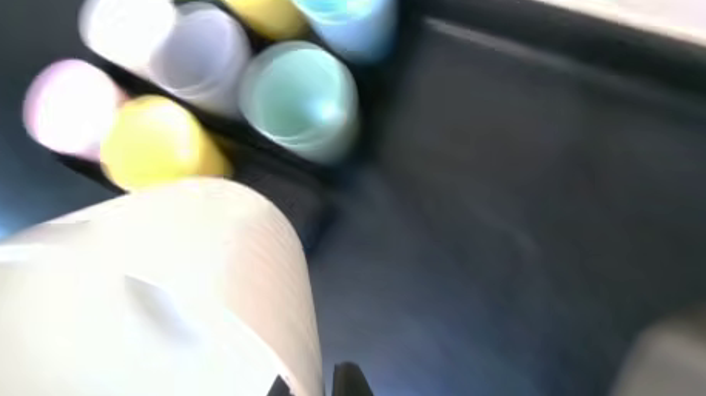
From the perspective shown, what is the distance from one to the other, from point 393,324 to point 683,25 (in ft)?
0.945

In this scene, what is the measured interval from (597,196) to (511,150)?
2.79 inches

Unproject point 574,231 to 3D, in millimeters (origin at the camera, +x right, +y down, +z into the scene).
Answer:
(163, 25, 385)

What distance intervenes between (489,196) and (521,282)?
7.0 centimetres

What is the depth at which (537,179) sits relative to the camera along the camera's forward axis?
0.398 metres

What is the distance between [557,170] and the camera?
0.397 meters

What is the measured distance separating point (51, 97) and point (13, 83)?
190 millimetres

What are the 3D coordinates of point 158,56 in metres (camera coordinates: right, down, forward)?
(-0.148, -0.107, 0.375)

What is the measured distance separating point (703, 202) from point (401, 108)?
0.756 ft

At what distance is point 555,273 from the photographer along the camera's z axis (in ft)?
1.248

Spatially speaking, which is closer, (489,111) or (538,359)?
(538,359)

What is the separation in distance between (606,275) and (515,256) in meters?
0.063

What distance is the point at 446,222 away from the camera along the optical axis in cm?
40.2

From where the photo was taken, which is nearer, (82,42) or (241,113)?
(241,113)

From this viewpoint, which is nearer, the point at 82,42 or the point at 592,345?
the point at 592,345

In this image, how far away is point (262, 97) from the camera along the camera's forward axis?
1.183 ft

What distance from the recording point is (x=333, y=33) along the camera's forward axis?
37.3 cm

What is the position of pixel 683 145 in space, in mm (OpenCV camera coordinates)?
(242, -38, 386)

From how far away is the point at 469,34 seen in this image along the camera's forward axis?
1.416ft

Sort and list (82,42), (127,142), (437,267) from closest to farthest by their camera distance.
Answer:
(127,142), (437,267), (82,42)

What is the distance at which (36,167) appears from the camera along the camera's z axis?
1.612 feet

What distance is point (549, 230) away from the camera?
388 mm

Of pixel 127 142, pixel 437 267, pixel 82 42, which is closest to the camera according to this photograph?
pixel 127 142
